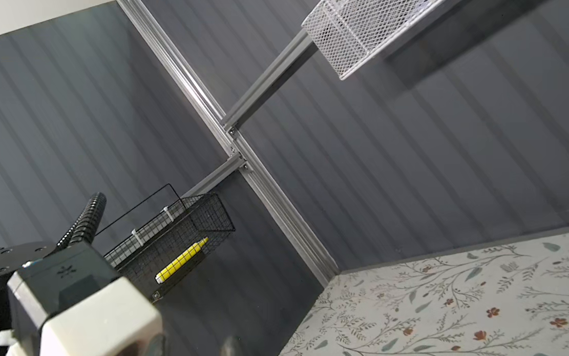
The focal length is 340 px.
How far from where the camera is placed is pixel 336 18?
0.532 m

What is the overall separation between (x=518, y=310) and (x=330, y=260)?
0.481 metres

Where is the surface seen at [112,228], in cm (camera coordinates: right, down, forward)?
(-37.2, 10.3, 68.4)

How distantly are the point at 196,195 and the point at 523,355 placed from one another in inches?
23.16

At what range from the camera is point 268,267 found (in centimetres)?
89.3

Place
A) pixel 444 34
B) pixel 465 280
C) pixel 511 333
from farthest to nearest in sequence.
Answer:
pixel 465 280 > pixel 444 34 > pixel 511 333

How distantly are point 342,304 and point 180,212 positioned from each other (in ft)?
1.292

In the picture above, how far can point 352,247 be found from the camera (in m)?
0.923

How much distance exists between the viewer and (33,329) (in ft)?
0.294

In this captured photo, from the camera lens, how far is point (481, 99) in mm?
613

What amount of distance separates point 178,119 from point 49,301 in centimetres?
83.8

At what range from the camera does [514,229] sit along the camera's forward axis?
69.3cm

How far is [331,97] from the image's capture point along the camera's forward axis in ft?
2.438

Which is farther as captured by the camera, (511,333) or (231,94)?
(231,94)

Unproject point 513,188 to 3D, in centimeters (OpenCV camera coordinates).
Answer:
(34.5, 1.2, 65.7)

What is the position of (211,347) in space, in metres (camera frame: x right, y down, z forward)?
(-0.163, 0.340, 0.739)

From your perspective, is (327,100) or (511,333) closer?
(511,333)

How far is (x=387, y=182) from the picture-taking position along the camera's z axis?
0.777m

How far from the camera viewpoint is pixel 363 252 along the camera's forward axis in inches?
35.78

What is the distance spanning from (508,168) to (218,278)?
22.37 inches

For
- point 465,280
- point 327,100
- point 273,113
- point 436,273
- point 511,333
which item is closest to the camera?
point 511,333

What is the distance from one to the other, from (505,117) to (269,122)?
0.444 metres

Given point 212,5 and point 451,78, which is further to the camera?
point 212,5
